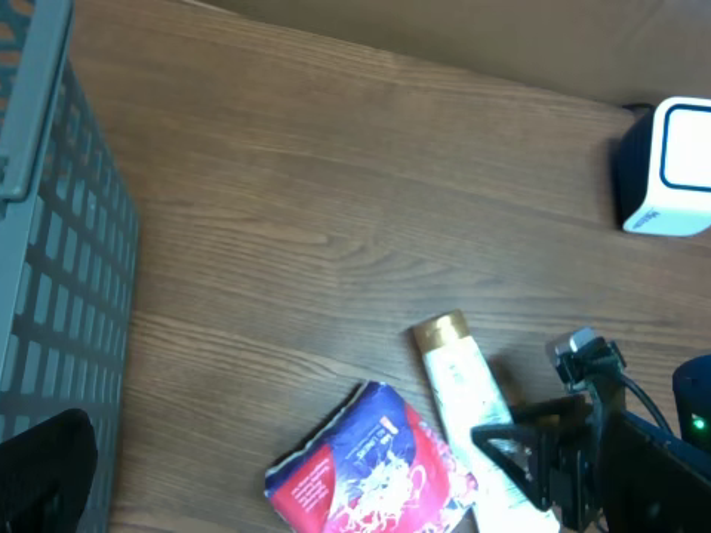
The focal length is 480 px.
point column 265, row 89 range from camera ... 55.6 centimeters
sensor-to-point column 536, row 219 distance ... 53.4 centimeters
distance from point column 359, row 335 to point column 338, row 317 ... 2.7 centimeters
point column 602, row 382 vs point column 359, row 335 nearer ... point column 602, row 382
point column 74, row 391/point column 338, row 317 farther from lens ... point column 338, row 317
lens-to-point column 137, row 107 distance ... 53.4 centimeters
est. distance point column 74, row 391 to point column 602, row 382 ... 36.3 centimeters
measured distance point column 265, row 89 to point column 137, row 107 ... 14.7 centimeters
